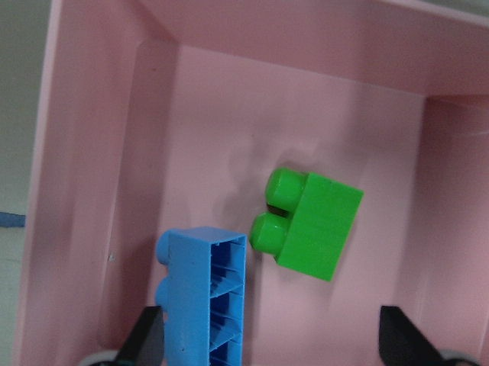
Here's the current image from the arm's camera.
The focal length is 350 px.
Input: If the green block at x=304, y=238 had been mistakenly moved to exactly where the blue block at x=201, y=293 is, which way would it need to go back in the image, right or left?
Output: Right.
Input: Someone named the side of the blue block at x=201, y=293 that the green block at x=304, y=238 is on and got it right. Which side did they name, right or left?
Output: Right.
